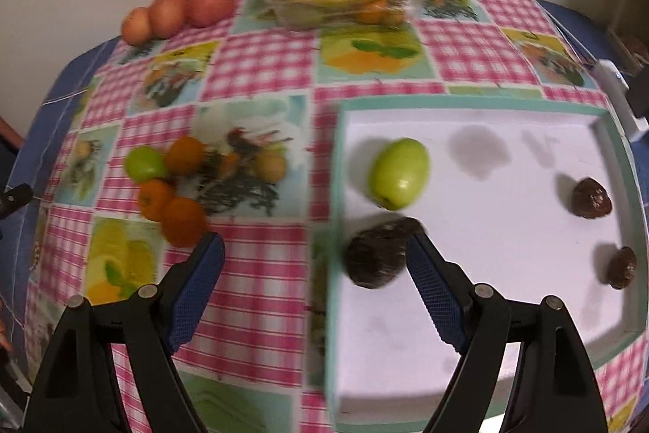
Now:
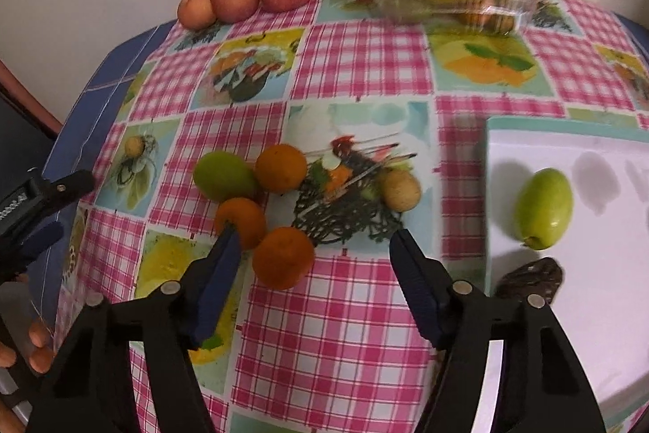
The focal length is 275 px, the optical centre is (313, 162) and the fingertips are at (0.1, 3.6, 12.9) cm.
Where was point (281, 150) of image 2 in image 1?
[184, 141]
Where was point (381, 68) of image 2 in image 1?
[273, 69]
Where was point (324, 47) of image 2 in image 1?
[232, 55]
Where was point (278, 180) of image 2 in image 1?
[181, 165]
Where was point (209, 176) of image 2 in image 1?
[135, 166]
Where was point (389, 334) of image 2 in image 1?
[265, 284]
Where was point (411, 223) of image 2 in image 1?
[284, 193]
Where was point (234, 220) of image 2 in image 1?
[149, 198]
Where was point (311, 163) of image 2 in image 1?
[211, 152]
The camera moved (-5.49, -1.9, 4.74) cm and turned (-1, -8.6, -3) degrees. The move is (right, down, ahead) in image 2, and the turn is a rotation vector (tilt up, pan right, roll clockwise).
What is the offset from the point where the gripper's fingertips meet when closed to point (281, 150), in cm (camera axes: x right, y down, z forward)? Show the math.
Same point in image 1: (184, 141)
Lens distortion: too large to triangulate
Depth ≈ 18.4 cm
Right of the camera = (x - centre x) * depth / focal length = (281 - 313) * 18.4 / 275 = -2.1 cm
Down from the camera = (y - centre y) * depth / focal length = (150 - 162) * 18.4 / 275 = -0.8 cm
Offset = (right, down, depth) - fingertips = (-2.1, -0.8, 18.4) - (0.1, 3.6, 12.9) = (-2.2, -4.4, 5.5) cm
Between the fingers? no
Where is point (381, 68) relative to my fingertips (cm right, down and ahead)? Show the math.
Same point in image 1: (273, 69)
Lens distortion: too large to triangulate
Depth ≈ 22.3 cm
Right of the camera ≈ 5.9 cm
Down from the camera ≈ -8.2 cm
Offset = (right, down, depth) - fingertips = (5.9, -8.2, 22.3) - (0.1, 3.6, 12.9) = (5.8, -11.8, 9.4) cm
Between the fingers? no
